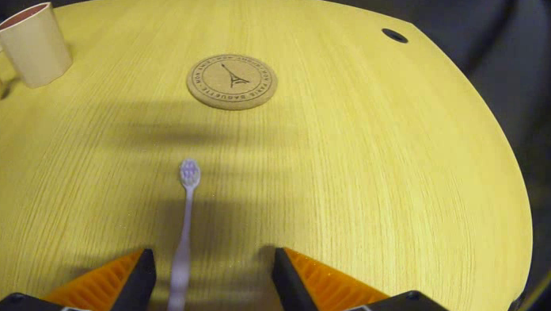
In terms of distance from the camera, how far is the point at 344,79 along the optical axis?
10.90 inches

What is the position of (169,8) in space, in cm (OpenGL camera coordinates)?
(-15.7, 27.7, -32.8)

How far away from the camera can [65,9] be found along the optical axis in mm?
315

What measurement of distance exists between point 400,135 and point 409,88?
10.7 cm

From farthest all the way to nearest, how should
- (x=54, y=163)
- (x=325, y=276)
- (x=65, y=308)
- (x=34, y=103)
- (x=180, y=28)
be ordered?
(x=180, y=28), (x=34, y=103), (x=54, y=163), (x=325, y=276), (x=65, y=308)

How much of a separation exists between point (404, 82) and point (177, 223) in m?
0.327

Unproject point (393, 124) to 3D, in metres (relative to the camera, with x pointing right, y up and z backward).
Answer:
(0.128, 0.035, -0.251)

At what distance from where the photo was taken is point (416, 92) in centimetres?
29.8

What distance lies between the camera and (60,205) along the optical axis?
0.137 meters

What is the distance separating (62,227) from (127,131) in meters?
0.106

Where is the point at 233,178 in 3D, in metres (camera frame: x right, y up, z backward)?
(-0.030, -0.019, -0.183)

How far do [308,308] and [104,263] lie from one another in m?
0.131

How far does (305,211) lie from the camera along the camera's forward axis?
7.07 inches

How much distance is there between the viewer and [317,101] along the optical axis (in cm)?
24.7

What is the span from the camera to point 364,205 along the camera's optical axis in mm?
191

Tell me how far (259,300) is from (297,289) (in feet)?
0.161

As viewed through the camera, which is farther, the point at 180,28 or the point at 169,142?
the point at 180,28

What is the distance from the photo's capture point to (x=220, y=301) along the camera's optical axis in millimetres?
133

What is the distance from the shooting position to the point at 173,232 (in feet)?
0.496

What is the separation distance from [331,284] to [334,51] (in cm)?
30.8

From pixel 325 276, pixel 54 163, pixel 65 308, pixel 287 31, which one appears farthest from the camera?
pixel 287 31

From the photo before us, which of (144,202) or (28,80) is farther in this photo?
(28,80)

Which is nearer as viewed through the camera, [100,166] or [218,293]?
[218,293]
